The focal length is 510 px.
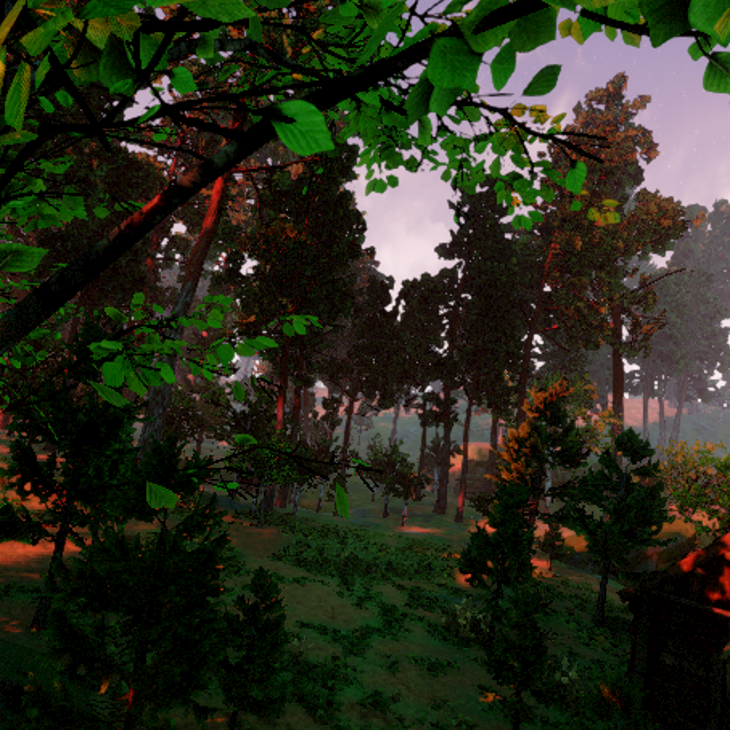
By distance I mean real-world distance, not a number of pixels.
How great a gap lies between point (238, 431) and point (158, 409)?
8.44 m

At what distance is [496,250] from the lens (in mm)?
51773

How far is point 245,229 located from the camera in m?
76.9

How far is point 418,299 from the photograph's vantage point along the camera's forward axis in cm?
5536

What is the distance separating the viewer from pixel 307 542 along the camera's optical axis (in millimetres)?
28907

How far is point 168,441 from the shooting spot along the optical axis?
778 centimetres

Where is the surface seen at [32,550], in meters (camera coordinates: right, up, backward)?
(-13.64, -7.64, -20.16)

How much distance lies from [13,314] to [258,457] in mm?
27470

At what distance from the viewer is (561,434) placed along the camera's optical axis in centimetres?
2882

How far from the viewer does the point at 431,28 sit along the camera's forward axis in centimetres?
260

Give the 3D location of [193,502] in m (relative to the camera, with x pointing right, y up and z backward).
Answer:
(-10.54, -8.48, -30.75)

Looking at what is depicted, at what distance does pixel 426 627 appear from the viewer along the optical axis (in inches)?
789

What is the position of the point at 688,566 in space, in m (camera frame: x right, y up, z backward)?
(8.67, -5.45, -14.02)

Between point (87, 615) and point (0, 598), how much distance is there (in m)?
2.74

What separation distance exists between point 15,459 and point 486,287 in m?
45.0

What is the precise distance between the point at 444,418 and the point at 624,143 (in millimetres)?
40667

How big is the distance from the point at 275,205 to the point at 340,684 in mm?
35431

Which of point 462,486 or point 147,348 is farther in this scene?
point 462,486

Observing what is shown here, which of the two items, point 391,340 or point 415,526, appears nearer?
point 415,526

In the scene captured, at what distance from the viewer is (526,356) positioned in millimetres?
54976

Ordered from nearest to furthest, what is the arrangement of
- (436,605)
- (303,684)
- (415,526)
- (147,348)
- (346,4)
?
(346,4), (147,348), (303,684), (436,605), (415,526)

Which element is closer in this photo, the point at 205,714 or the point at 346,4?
the point at 346,4

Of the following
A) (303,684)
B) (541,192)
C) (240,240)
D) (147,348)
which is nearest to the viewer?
(147,348)
